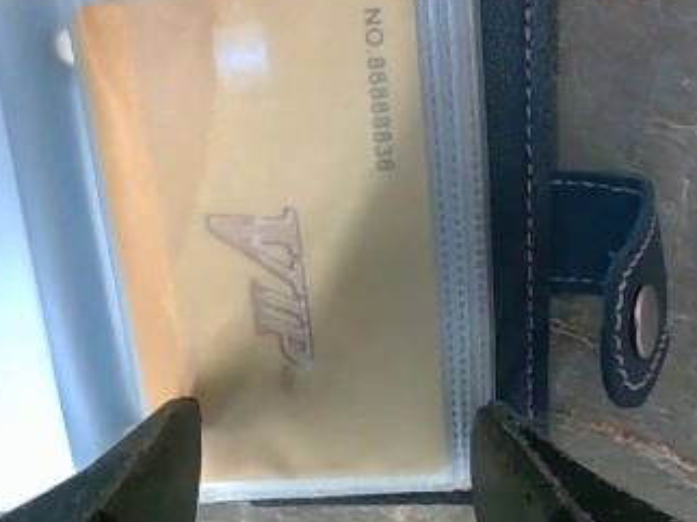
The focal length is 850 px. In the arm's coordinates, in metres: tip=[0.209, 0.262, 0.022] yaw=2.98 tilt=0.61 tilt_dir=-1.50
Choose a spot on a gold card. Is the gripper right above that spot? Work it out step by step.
Gold card: pixel (258, 122)
Where the gripper would land: (336, 413)
Error right in the image ~ -0.011 m
Error up in the image ~ 0.051 m
Image right, in the arm's axes = (cos(yaw), sin(yaw)) = (cos(2.98), sin(2.98)) = (-0.987, 0.161)
Image up, in the arm's axes = (-sin(yaw), cos(yaw)) = (-0.161, -0.987)
Move = error right * image right + error up * image up = -0.011 * (-0.987, 0.161) + 0.051 * (-0.161, -0.987) = (0.003, -0.052) m
Goal = tip + move = (0.209, 0.262) + (0.003, -0.052) = (0.212, 0.210) m
Length of the move = sqrt(0.003**2 + (-0.052)**2) = 0.052 m
Lined up (within 0.02 m)? 0.052 >= 0.02, so no
